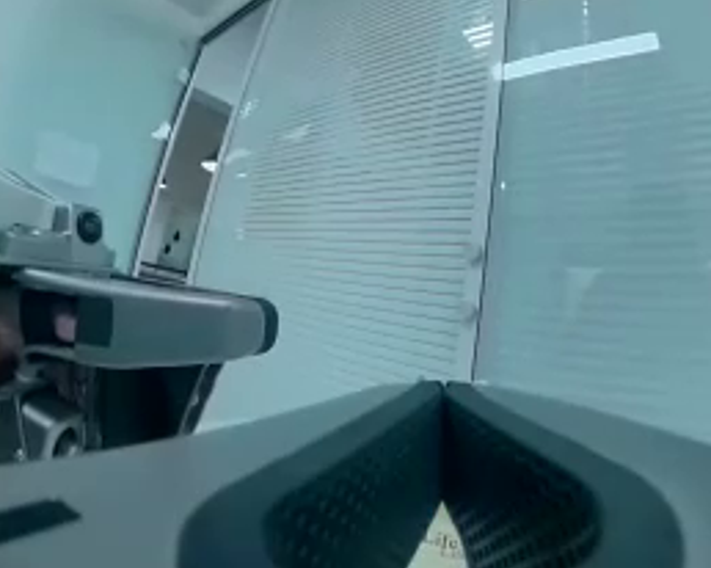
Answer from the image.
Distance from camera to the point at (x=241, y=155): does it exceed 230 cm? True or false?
False
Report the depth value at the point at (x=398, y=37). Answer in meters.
About 0.916 m
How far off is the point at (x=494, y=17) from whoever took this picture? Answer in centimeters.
About 69.9 cm
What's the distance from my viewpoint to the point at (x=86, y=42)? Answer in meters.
About 1.771 m
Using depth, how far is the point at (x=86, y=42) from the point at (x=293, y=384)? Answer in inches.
About 79.1 in
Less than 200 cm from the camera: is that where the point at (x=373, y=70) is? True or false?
True
